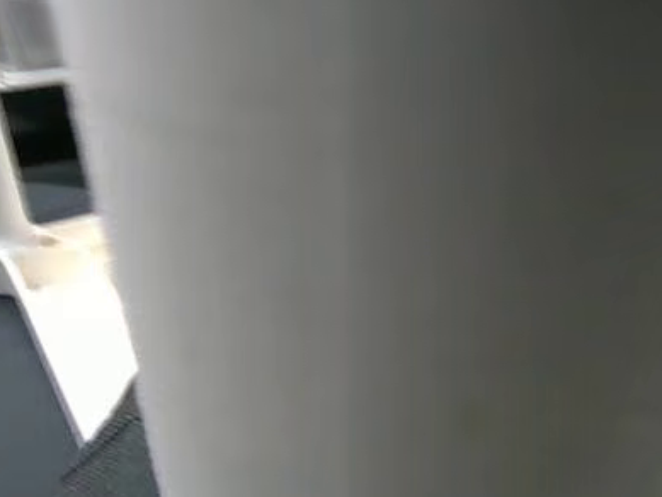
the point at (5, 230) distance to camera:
47.4cm.
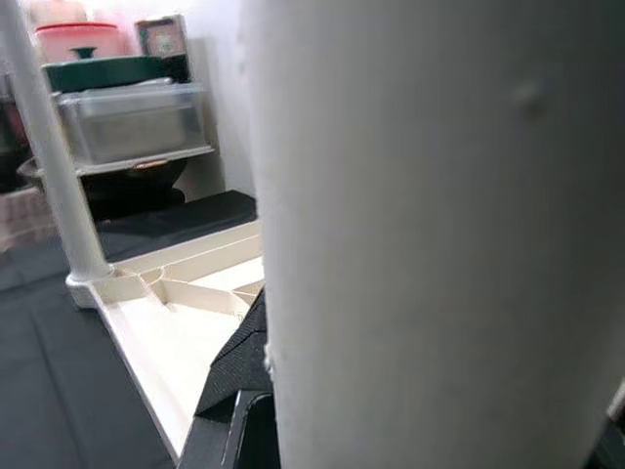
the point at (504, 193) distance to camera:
4.2cm.
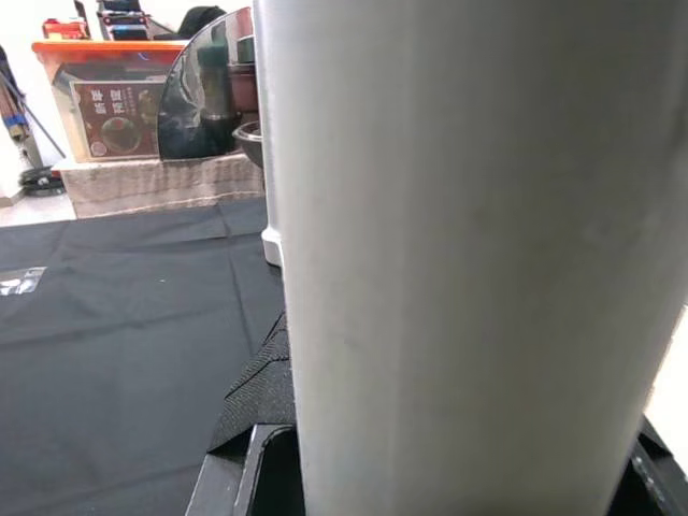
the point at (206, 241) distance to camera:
58.3cm.
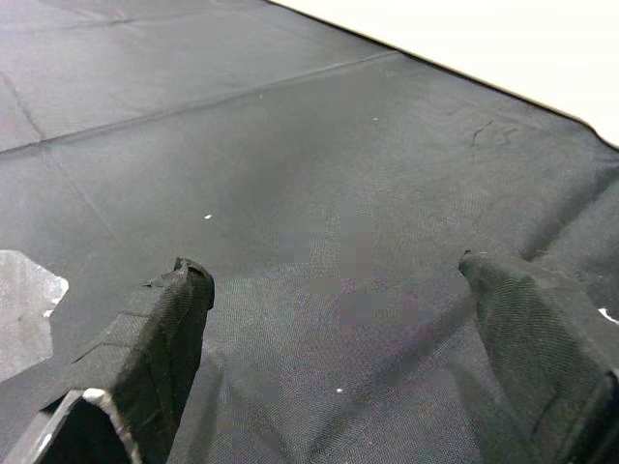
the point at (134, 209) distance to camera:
18.2cm.
